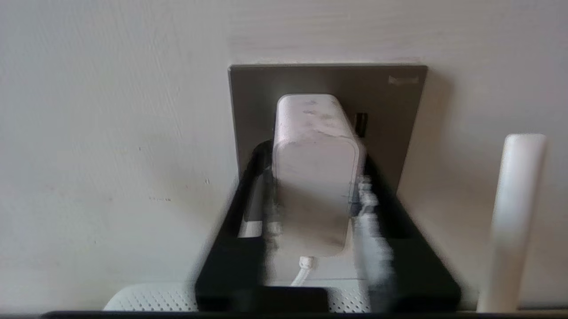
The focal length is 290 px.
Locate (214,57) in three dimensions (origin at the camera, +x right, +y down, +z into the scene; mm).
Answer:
(-34, -52, 139)

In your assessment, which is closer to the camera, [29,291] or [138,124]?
[138,124]

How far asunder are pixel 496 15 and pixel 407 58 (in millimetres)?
41

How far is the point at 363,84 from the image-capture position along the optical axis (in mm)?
131

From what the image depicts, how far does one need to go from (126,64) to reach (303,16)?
0.090 meters

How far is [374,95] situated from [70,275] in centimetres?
24.9

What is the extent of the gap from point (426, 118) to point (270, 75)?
86 mm

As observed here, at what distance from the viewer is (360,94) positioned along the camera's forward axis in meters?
0.133

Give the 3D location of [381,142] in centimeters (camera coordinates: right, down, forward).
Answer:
(4.9, -1.1, 14.6)

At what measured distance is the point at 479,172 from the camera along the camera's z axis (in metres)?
0.167

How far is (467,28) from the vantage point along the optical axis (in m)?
0.129

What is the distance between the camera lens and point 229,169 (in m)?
0.168

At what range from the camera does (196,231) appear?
0.194 meters

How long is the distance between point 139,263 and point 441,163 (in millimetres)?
215

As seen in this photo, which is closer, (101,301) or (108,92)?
(108,92)

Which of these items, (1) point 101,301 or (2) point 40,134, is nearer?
(2) point 40,134

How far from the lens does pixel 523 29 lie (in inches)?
5.10

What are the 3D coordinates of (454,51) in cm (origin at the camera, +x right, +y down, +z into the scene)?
(8.0, -5.3, 13.4)

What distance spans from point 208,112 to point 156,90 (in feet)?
0.094

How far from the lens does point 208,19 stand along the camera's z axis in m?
0.131

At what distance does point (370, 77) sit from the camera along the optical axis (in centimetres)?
12.9
